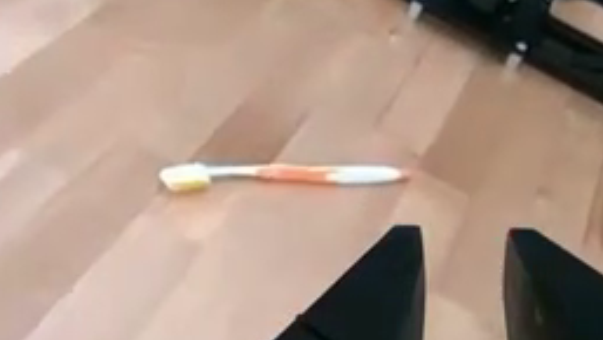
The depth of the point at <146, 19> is 63.4 cm.
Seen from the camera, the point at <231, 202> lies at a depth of 53.2 cm.
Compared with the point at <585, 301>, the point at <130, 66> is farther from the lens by 51.6 cm.
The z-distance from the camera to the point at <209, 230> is 51.3 cm.
